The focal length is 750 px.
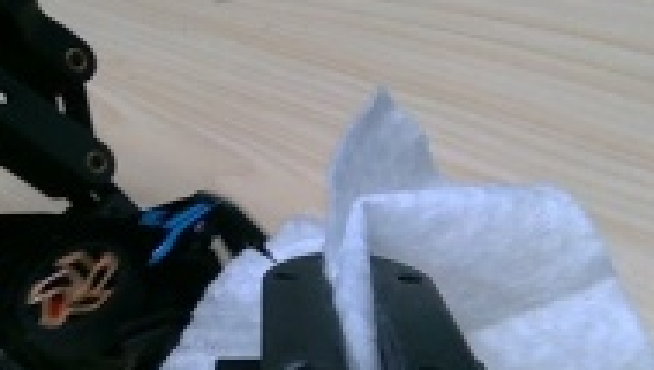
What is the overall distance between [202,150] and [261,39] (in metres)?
0.08

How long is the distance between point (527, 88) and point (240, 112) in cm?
10.2

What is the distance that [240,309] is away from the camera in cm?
10.7

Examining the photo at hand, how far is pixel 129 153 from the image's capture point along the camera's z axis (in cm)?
27.9

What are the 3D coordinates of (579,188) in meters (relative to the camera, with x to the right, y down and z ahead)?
(0.070, 0.002, 0.217)

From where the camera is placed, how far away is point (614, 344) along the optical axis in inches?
4.66

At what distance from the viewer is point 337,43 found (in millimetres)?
311

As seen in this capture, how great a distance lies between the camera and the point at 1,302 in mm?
137

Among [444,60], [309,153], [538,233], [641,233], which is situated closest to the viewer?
[538,233]

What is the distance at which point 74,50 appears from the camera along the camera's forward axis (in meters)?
0.16

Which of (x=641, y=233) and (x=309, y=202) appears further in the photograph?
(x=309, y=202)

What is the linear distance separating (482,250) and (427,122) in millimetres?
127

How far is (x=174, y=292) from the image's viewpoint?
0.14 meters

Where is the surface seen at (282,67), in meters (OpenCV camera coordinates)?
(-0.019, -0.046, 0.305)

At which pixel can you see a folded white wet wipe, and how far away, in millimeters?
[503,281], 132 millimeters

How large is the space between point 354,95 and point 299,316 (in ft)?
0.65

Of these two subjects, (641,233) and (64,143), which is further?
(641,233)

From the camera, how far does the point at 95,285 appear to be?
0.454 ft
